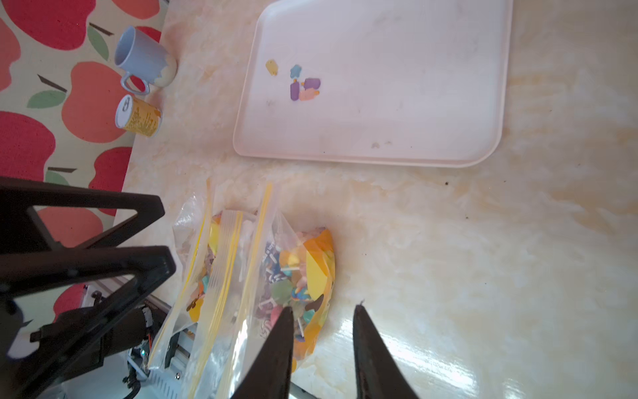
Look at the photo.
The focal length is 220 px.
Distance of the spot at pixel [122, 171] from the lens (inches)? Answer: ~24.9 in
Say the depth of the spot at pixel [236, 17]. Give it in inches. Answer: ~18.9 in
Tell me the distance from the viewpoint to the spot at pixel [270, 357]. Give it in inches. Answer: ~2.7 in
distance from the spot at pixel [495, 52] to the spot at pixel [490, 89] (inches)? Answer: ~1.6 in
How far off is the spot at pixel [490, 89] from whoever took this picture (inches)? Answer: ~9.3 in
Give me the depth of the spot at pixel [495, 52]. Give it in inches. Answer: ~9.5 in
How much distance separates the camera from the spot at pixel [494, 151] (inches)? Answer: ~8.9 in
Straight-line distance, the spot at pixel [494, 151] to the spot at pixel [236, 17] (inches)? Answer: ~21.2 in
